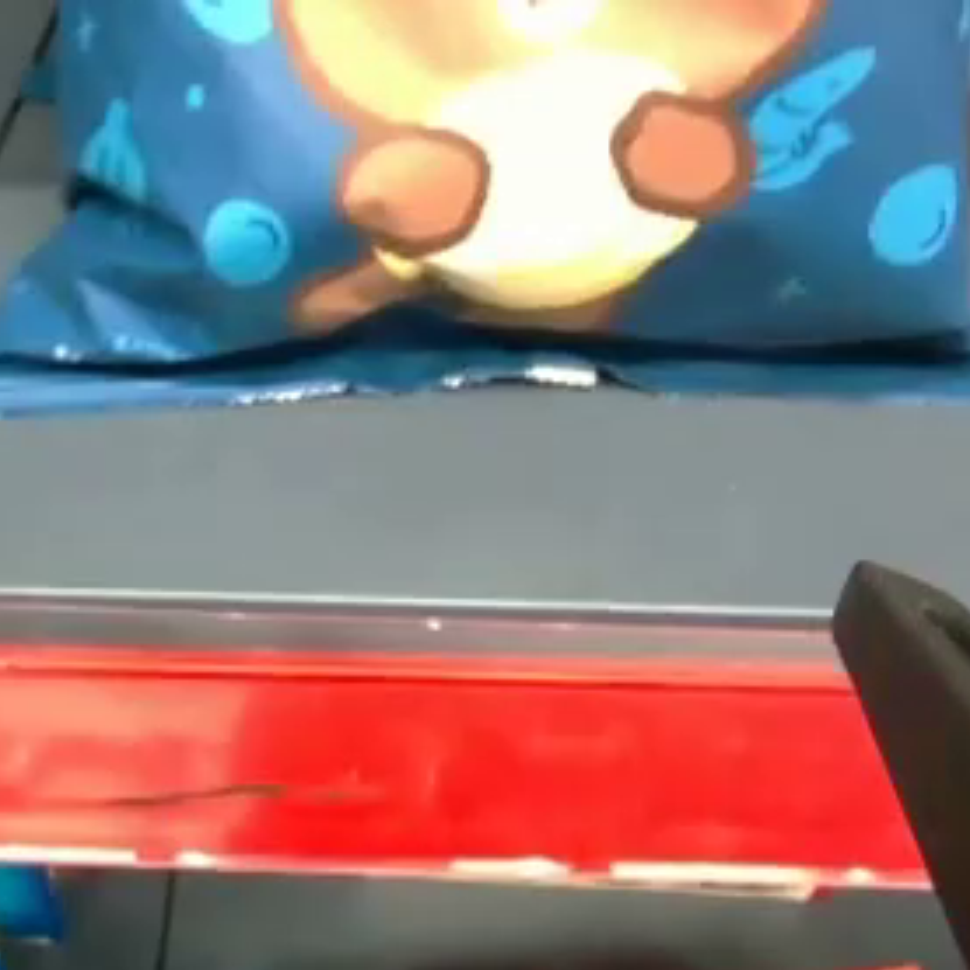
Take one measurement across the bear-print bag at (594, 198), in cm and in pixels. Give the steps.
Physical size ≈ 15.1 cm
Endpoints: (72, 207), (964, 192)
Size in the image = sqrt((964 - 72)^2 + (207 - 192)^2) = 892 px
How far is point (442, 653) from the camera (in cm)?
18.5
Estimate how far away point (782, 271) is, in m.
0.186
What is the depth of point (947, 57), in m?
0.169
